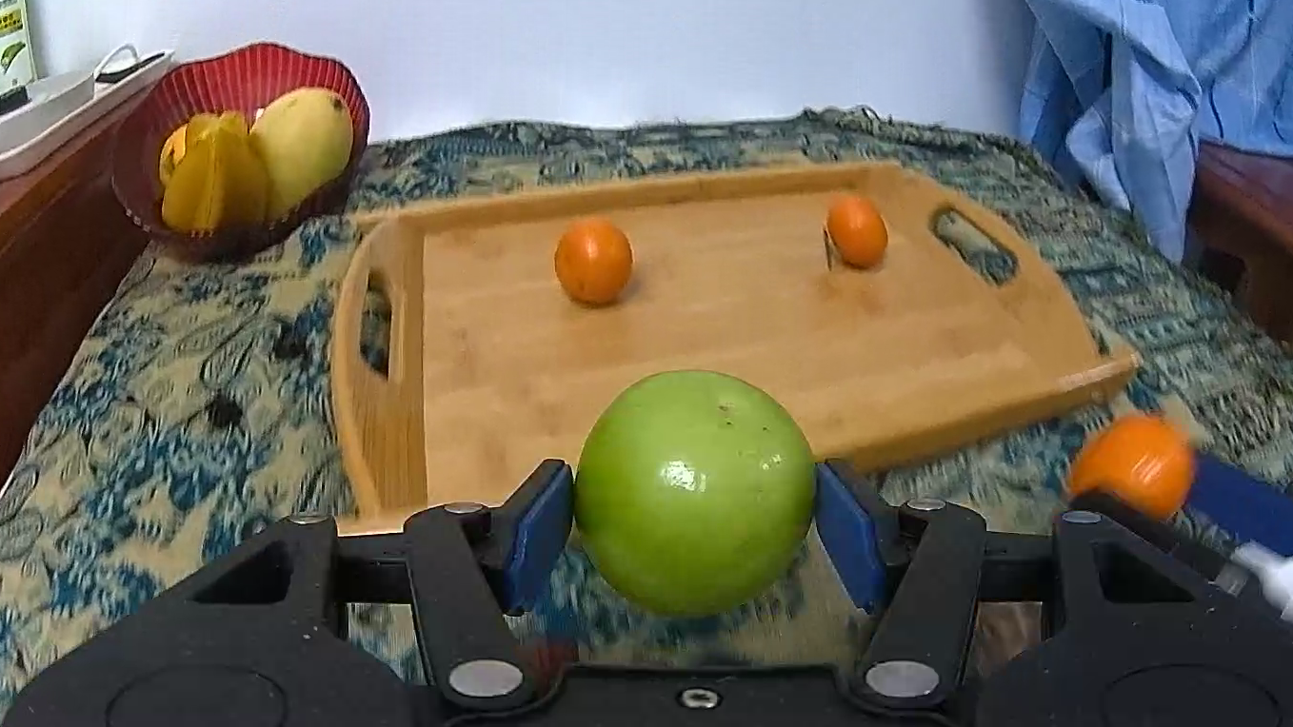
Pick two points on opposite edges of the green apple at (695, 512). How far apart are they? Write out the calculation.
True span ≈ 5.2 cm
Edges: (695, 371), (695, 615)
Span in pixels = 615 − 371 = 244 px
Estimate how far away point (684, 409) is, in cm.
14.3
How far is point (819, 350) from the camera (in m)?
0.350
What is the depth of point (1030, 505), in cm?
27.9
